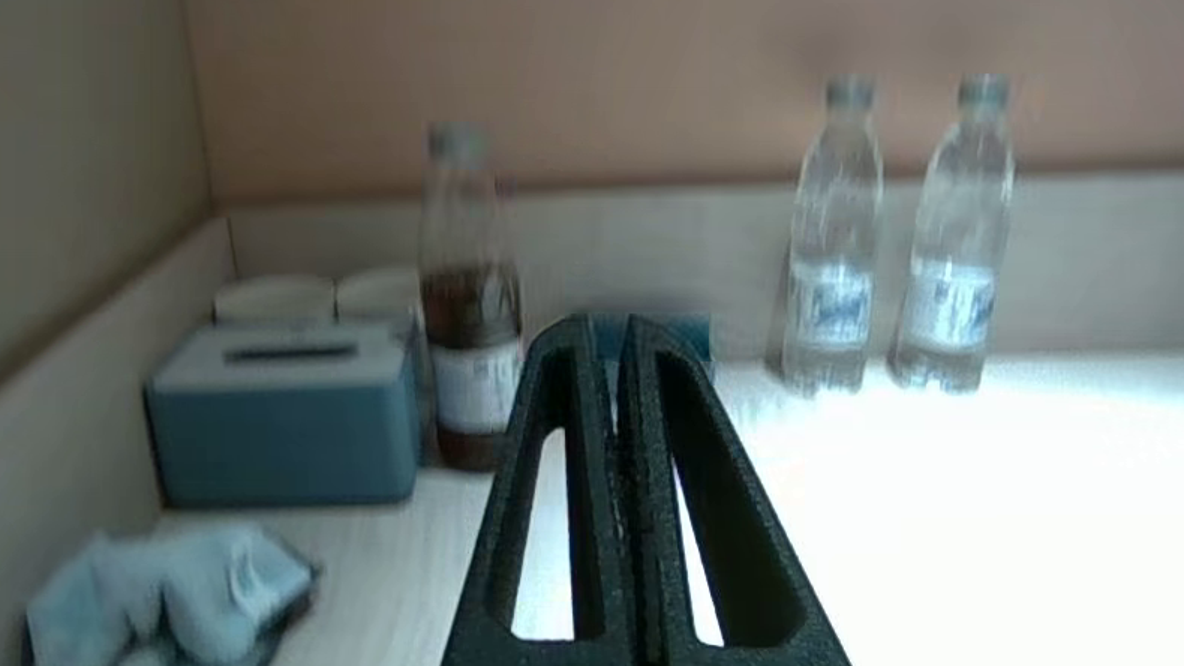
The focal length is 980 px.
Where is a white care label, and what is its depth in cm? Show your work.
Position in the image: (826, 285)
Edge pixels: (831, 264), (831, 348)
Span in pixels = 348 - 264 = 84 px
Real span ≈ 6.3 cm
Distance = focal length * real span / span in pixels = 980 * 6.3 / 84 = 73.5 cm
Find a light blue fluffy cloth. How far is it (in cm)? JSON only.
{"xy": [153, 615], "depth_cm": 46.4}
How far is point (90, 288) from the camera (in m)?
0.57
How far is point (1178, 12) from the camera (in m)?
0.70
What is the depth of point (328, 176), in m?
0.76
